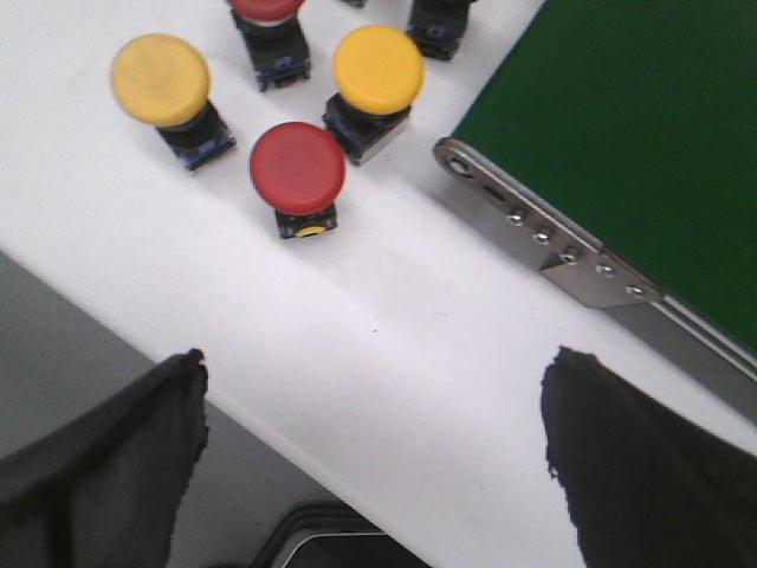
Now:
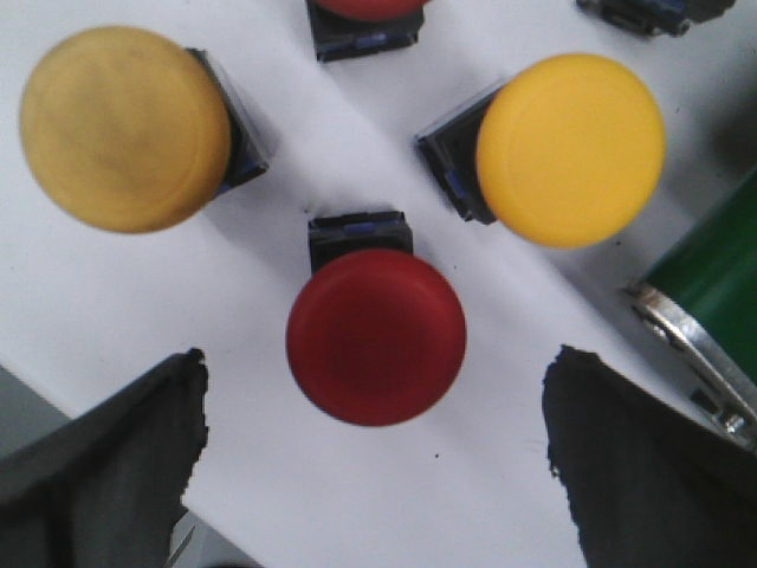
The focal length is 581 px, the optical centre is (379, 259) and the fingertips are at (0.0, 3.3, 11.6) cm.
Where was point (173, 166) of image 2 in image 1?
[184, 87]
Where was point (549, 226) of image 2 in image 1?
[373, 99]
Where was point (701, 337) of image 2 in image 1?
[474, 153]
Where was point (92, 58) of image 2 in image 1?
[144, 45]
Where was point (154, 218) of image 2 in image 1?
[176, 112]
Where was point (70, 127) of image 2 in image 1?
[135, 74]
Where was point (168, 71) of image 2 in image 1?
[179, 46]
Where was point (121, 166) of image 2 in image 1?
[160, 89]
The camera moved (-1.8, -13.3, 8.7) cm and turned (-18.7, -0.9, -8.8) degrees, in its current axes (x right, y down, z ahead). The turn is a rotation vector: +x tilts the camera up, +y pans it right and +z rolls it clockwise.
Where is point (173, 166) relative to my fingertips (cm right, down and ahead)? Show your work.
In image 1: (184, 87)
Lens distortion: small
With the camera's turn undone = (184, 87) rotated by (18.7, 0.9, 8.8) degrees = (209, -183)
Disparity in y = -183 - 166 = -349 px
Pixels from centre = -183 - 259 = -442 px
Depth = (focal length * move down - pixels from centre * move ahead) / disparity = (581 * (-13.3) - (-442) * 8.7) / (-349) = (-7727.3 - (-3845.4)) / (-349) = -3881.9 / (-349) = 11.1 cm
Right of the camera = (x - centre x) * depth / focal length = (173 - 379) * 11.1 / 581 = -3.9 cm
Down from the camera = (y - centre y) * depth / focal length = (166 - 259) * 11.1 / 581 = -1.8 cm
From the fingertips = (right, down, depth) - fingertips = (-3.9, -1.8, 11.1) - (0.0, 3.3, 11.6) = (-3.9, -5.1, -0.5) cm
Between the fingers? no
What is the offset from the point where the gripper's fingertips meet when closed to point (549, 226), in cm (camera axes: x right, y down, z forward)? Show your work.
In image 1: (373, 99)
Lens distortion: small
With the camera's turn undone = (373, 99) rotated by (18.7, 0.9, 8.8) degrees = (427, -132)
Disparity in y = -132 - 226 = -358 px
Pixels from centre = -132 - 259 = -391 px
Depth = (focal length * move down - pixels from centre * move ahead) / disparity = (581 * (-13.3) - (-391) * 8.7) / (-358) = (-7727.3 - (-3401.7)) / (-358) = -4325.6 / (-358) = 12.1 cm
Right of the camera = (x - centre x) * depth / focal length = (549 - 379) * 12.1 / 581 = 3.5 cm
Down from the camera = (y - centre y) * depth / focal length = (226 - 259) * 12.1 / 581 = -0.7 cm
From the fingertips = (right, down, depth) - fingertips = (3.5, -0.7, 12.1) - (0.0, 3.3, 11.6) = (3.5, -4.0, 0.5) cm
Between the fingers? no
